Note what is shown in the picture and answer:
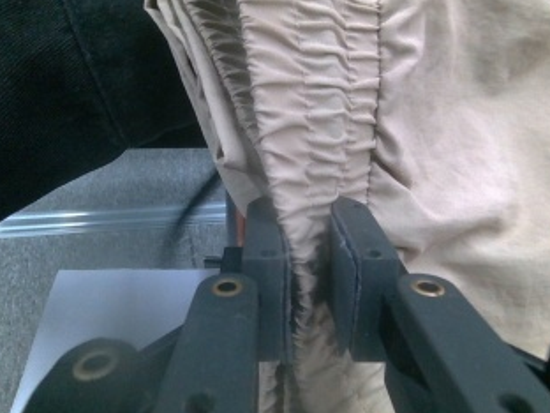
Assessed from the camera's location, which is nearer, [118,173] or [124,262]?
[124,262]

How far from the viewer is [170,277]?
284mm

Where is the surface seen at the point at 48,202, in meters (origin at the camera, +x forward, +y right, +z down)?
(1.193, -0.716, -0.014)

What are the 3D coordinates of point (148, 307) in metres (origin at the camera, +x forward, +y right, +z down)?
(0.267, -0.088, 0.071)

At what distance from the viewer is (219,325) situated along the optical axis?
0.060 m

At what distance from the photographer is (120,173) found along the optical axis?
1296 mm

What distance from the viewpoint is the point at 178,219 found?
1196 mm

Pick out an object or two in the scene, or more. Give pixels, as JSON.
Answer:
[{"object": "dark sleeve", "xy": [18, 80]}, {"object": "garment", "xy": [478, 126]}]

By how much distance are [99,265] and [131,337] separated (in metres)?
0.902

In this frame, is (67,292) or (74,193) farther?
(74,193)

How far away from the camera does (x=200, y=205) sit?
1240 millimetres

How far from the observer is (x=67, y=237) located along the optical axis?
1.111m

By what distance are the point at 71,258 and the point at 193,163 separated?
0.507m

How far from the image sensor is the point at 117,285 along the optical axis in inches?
10.81

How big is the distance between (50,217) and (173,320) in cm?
108.2

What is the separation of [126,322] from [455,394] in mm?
249

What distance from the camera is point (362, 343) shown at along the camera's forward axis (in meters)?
0.078

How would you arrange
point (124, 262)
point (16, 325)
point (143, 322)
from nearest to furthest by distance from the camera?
point (143, 322), point (16, 325), point (124, 262)
